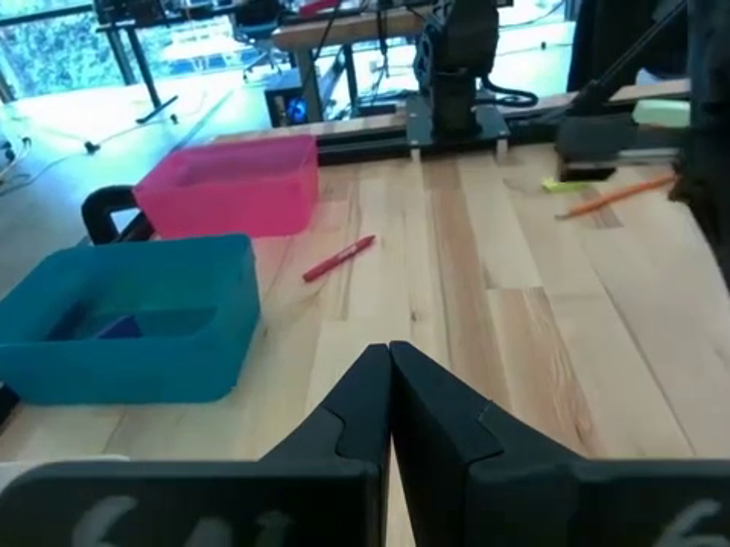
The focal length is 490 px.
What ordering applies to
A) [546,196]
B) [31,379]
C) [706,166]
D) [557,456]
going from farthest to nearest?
[546,196] > [31,379] > [706,166] > [557,456]

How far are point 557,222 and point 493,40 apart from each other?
0.235 m

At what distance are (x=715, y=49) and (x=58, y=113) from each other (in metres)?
4.688

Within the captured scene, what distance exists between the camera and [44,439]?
1.050ft

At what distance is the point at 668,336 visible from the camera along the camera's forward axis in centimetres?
33.7

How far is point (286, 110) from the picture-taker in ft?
7.922

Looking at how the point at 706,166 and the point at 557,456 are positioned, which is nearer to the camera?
the point at 557,456

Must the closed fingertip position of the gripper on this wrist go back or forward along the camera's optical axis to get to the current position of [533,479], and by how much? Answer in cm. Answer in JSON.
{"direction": "back", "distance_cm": 6.6}

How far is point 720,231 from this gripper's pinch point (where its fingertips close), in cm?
21.8

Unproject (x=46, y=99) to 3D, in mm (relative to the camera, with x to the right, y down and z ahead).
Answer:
(-2671, -1460, 3975)

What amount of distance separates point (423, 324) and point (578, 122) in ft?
0.588

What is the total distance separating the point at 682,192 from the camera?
0.268m

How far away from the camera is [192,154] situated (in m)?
0.601

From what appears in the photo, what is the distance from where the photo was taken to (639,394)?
0.991 feet

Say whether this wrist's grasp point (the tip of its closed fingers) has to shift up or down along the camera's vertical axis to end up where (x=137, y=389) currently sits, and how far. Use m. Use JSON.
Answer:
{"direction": "down", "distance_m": 0.059}

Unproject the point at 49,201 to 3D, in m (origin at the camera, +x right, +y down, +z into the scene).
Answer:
(-1.839, -0.421, 2.763)

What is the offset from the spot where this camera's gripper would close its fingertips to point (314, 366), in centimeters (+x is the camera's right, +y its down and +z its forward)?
(-4.1, 4.7, 24.2)

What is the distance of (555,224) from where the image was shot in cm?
46.7

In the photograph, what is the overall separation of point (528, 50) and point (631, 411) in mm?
4025

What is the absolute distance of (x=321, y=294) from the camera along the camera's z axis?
42.3 cm

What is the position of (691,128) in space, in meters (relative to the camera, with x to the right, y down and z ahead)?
(0.158, -0.070, 0.246)

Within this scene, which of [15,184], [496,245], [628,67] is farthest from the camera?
[15,184]

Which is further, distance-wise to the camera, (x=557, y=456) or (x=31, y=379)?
(x=31, y=379)

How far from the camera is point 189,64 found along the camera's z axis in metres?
3.739

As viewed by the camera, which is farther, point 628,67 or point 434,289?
point 628,67

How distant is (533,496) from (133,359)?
0.312 meters

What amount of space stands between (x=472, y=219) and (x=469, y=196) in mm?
49
